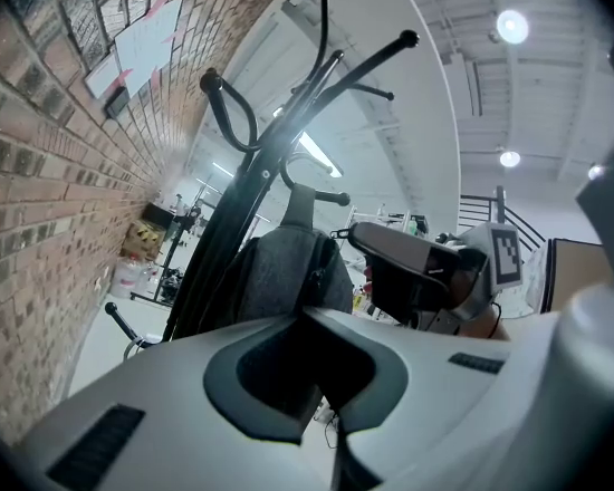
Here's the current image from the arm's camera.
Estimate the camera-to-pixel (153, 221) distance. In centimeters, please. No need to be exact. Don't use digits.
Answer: one hundred seventy-three centimetres
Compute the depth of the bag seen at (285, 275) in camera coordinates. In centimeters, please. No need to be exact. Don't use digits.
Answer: thirteen centimetres
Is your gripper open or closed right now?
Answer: Partly open
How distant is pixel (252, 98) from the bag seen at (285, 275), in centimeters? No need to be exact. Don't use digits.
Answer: two hundred sixty-two centimetres
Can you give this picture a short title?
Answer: Grey bag on a black coat rack
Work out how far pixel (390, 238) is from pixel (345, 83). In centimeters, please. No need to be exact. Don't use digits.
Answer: eighteen centimetres
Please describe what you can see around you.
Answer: A dark grey bag hangs from a black coat rack with curved hooks, just beyond my gripper. A brick wall with papers taped to it runs along the left, and a device with a black-and-white square marker is on the right. Behind them is a bright room with a white ceiling, round lights and cluttered equipment.
